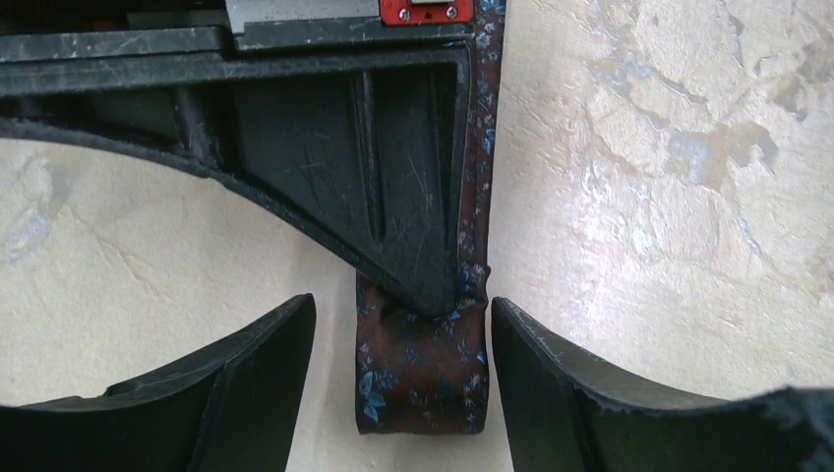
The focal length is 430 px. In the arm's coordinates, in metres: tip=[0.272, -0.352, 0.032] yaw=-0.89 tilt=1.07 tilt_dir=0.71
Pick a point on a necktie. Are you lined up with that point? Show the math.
Necktie: at (421, 354)
Spot straight below the gripper: (401, 307)
Offset right in the image ≈ 0.008 m
Offset up in the image ≈ -0.016 m
Image right, in the arm's axes = (cos(yaw), sin(yaw)) = (cos(-0.89), sin(-0.89)) = (0.629, -0.777)
Image up, in the arm's axes = (-sin(yaw), cos(yaw)) = (0.777, 0.629)
Move = offset right · image right + offset up · image up = 0.008 · (0.629, -0.777) + (-0.016) · (0.777, 0.629) = (-0.007, -0.016) m
Goal = tip + move = (0.272, -0.352) + (-0.007, -0.016) = (0.265, -0.368) m
Distance to move = √((-0.007)² + (-0.016)²) = 0.017 m
Lined up (within 0.02 m)? 0.017 < 0.02, so yes
